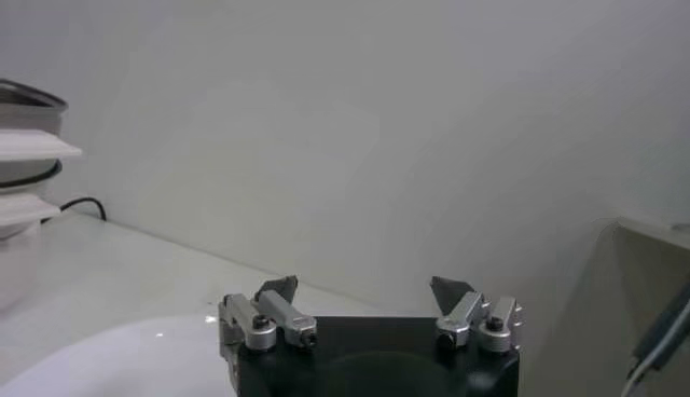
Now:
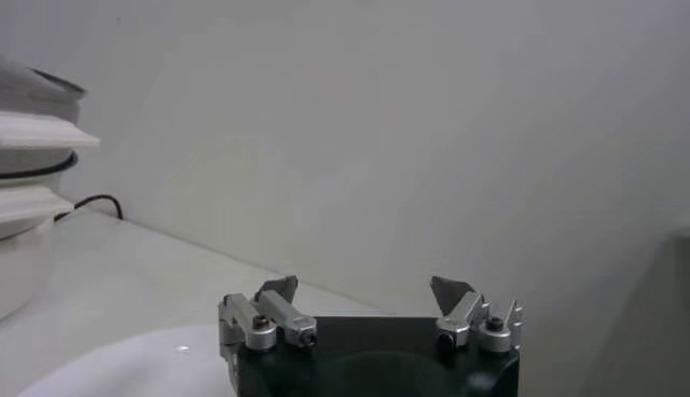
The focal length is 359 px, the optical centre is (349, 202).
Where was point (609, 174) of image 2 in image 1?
[561, 169]
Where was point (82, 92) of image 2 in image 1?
[64, 104]
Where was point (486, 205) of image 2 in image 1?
[451, 200]
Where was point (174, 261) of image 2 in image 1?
[157, 260]
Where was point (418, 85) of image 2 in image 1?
[385, 89]
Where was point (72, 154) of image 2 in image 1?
[57, 162]
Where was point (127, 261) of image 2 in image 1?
[112, 261]
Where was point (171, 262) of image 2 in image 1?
[155, 261]
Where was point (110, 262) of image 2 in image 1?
[95, 262]
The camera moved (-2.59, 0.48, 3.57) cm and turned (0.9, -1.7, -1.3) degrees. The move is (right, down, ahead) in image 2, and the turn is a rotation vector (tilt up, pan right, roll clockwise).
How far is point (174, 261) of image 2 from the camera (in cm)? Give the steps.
Same point in image 1: (157, 260)
Lens distortion: small
Without the rotation = (157, 260) rotated by (-0.9, 1.7, 1.3) degrees = (169, 261)
Parallax in x = 169 - 174 = -5 px, too small to triangulate
Depth by eye ≈ 52.7 cm
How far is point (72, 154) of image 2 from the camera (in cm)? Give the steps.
Same point in image 1: (57, 162)
Lens distortion: small
Without the rotation = (57, 162) rotated by (-0.9, 1.7, 1.3) degrees = (76, 162)
Parallax in y = 162 - 154 = 8 px, too small to triangulate
Depth by eye ≈ 35.5 cm
